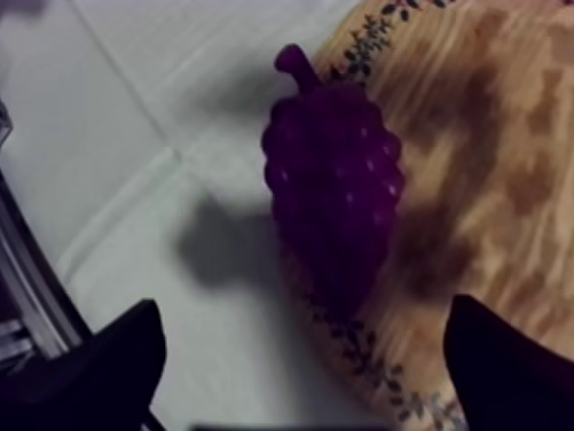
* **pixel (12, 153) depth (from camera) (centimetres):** 29.3
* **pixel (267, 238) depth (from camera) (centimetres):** 24.9
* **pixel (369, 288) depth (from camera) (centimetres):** 21.5
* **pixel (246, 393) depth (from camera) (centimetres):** 25.2
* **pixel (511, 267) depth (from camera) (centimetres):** 22.1
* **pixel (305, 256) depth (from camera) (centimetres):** 20.6
